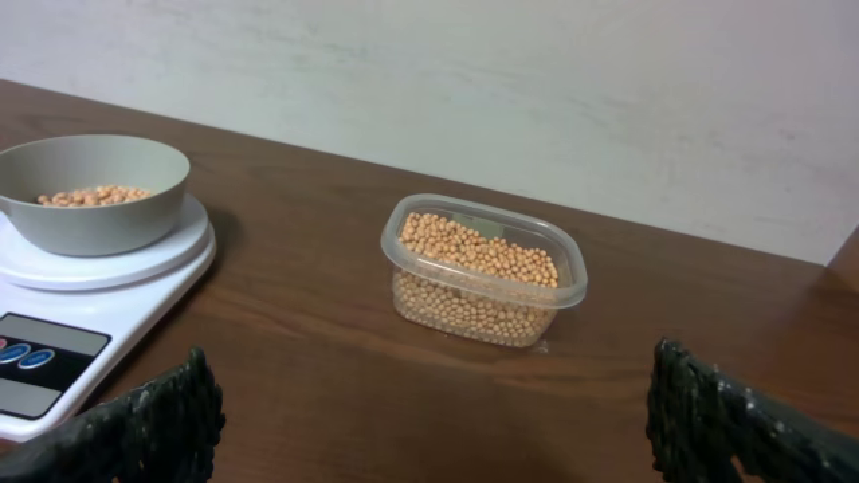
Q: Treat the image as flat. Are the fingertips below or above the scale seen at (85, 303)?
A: below
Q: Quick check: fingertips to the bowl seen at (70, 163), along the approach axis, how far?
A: approximately 0.257 m
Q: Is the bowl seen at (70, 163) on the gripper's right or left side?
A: left
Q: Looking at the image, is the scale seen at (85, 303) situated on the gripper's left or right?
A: left
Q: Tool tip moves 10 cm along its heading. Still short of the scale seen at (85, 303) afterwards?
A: yes
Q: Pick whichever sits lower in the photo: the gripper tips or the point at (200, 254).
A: the gripper tips
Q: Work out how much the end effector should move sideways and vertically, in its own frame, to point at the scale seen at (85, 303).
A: 0.223 m left; 0.084 m down
